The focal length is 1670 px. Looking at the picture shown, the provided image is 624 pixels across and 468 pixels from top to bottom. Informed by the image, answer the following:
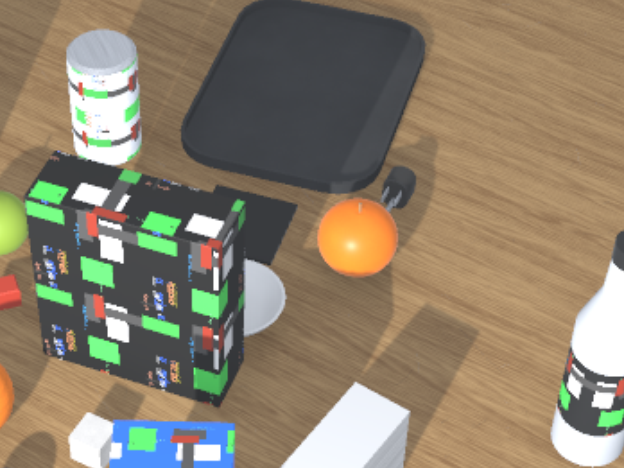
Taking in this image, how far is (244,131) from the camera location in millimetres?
1650

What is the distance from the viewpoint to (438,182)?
5.290 ft

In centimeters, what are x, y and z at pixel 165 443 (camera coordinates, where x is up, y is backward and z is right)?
(-15.0, -118.5, -10.4)

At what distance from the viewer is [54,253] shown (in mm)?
1341

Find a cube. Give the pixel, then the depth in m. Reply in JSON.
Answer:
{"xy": [6, 293], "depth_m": 1.463}

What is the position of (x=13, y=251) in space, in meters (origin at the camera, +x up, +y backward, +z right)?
(-0.016, -1.528, -0.276)

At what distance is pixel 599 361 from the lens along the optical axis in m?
1.29

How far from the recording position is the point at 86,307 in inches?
54.14

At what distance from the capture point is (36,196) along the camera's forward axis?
130.4 centimetres

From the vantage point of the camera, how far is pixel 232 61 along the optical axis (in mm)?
1725

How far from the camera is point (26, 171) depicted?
160.5 cm
